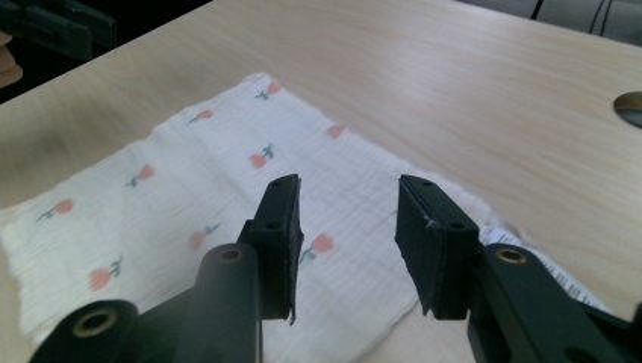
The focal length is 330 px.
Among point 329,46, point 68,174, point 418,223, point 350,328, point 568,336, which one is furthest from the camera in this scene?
point 329,46

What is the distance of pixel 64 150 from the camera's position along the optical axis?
13.22 inches

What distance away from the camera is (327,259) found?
216mm

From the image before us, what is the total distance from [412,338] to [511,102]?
0.712 feet

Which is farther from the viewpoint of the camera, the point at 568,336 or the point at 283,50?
the point at 283,50

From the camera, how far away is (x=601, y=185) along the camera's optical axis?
0.220m

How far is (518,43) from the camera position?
0.331m

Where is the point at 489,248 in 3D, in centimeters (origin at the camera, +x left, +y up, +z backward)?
(-3.7, -1.5, -7.1)

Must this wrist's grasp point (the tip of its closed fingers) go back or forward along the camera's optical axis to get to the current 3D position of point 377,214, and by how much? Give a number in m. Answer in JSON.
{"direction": "forward", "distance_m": 0.120}

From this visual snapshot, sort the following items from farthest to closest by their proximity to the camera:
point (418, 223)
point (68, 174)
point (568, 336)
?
point (68, 174)
point (418, 223)
point (568, 336)

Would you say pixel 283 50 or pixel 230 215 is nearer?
pixel 230 215

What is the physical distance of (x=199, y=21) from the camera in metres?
0.483

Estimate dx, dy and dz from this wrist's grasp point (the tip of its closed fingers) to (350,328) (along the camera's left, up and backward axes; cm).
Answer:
(-0.8, -7.8, -7.5)

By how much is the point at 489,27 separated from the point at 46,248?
0.468 meters

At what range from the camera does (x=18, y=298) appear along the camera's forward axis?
0.234 meters

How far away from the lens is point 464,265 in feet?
0.243

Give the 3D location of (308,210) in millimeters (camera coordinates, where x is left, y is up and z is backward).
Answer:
(9, -22, -243)

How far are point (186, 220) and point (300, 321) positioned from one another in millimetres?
121

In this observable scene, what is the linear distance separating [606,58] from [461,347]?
299 mm

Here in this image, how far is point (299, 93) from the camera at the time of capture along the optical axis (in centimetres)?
33.4

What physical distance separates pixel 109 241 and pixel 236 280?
0.800ft

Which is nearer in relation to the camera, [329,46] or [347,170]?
[347,170]

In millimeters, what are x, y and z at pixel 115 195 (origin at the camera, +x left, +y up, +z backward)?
(176, -13, -281)

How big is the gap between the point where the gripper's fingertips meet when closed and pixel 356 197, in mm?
133

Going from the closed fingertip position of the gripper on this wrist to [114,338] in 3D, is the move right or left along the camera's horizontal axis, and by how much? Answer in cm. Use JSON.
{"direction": "left", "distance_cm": 4.1}

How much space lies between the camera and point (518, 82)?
0.295m

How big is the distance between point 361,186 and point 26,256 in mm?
266
